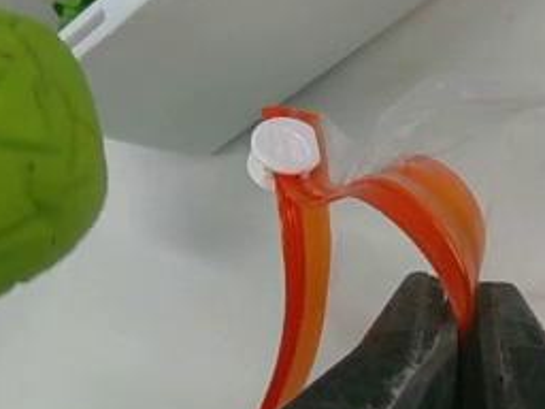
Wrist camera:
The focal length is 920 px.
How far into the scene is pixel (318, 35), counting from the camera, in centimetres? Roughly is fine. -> Approx. 46 cm.
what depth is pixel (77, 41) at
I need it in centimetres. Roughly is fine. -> Approx. 41 cm.
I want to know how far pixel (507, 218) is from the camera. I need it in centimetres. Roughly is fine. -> Approx. 41 cm.
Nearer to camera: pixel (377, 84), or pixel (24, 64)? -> Pixel (24, 64).
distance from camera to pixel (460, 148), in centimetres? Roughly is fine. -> Approx. 44 cm.
